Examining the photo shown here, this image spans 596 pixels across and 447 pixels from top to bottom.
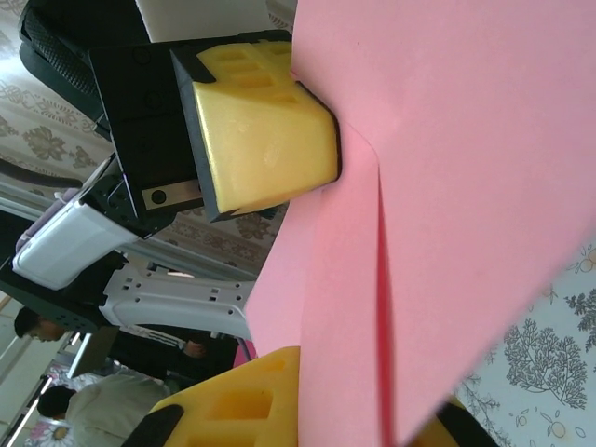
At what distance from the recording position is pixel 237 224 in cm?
74.7

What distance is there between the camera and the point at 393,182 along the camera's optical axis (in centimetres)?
6.3

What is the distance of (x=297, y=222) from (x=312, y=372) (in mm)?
58

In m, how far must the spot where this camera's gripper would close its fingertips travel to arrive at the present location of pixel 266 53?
0.091

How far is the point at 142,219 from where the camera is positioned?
0.152m

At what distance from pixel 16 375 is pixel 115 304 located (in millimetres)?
3349

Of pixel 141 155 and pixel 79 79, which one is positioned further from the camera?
pixel 79 79

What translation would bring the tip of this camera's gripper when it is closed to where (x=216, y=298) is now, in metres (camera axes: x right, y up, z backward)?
(-0.097, -0.050, -0.321)

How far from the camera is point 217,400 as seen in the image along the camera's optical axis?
6.5 centimetres

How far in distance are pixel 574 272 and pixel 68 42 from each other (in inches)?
13.99

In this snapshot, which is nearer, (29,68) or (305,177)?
(305,177)

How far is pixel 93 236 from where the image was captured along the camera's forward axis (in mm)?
298

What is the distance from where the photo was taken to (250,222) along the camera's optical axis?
2.441 ft

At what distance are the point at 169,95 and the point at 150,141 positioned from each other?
19mm

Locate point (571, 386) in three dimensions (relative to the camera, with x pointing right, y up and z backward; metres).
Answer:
(0.182, -0.110, -0.242)

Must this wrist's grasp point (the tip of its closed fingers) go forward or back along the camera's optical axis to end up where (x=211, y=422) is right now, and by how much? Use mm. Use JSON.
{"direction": "back", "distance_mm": 35}

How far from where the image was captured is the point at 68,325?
0.404m

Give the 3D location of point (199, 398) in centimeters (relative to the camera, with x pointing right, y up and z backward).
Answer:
(-1.8, -3.1, -6.5)

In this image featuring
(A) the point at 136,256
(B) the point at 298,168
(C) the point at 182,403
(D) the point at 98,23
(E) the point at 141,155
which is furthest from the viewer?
(A) the point at 136,256

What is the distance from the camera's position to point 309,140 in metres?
0.082

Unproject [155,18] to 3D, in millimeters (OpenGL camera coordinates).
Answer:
(-53, 75, -131)

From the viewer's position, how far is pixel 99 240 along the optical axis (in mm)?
303

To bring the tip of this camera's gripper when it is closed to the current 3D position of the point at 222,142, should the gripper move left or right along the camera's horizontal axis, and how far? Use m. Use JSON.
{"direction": "left", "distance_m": 0.021}

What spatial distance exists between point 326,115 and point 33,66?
204 millimetres

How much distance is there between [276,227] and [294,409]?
2.264ft

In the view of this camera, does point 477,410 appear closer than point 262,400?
No

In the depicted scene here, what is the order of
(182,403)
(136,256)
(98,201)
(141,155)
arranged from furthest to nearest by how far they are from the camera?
(136,256)
(98,201)
(141,155)
(182,403)
